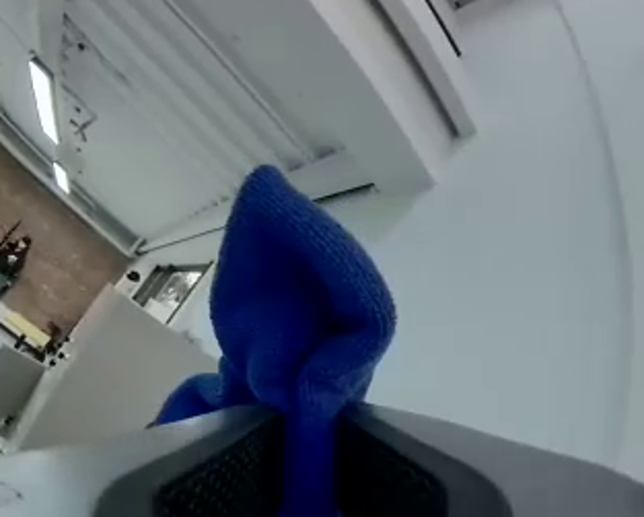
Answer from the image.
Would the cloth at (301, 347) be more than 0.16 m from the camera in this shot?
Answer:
No
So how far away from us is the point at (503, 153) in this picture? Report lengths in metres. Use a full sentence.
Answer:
The camera is separated from the point at (503, 153) by 0.85 m.
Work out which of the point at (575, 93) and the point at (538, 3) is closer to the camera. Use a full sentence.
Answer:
The point at (575, 93) and the point at (538, 3) differ in depth, and the closer of them is the point at (575, 93).
